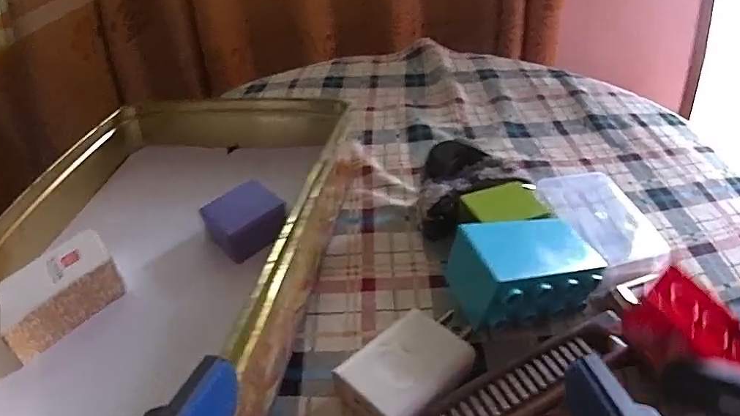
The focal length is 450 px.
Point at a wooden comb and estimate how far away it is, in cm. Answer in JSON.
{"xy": [516, 398], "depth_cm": 16.4}
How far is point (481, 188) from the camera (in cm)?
24.4
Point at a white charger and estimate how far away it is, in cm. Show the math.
Pixel: (406, 383)
Edges: (374, 338), (437, 403)
Size in pixels = sqrt((437 - 374)^2 + (403 - 338)^2) = 91 px
True size: about 3.6 cm
Depth = focal length * true size / size in pixels = 450 * 3.6 / 91 = 17.8 cm
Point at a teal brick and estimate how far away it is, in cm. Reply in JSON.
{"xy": [523, 269], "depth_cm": 18.0}
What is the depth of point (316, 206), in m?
0.218
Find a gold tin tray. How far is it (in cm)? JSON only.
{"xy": [282, 266], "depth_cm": 17.4}
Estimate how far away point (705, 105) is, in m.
1.006
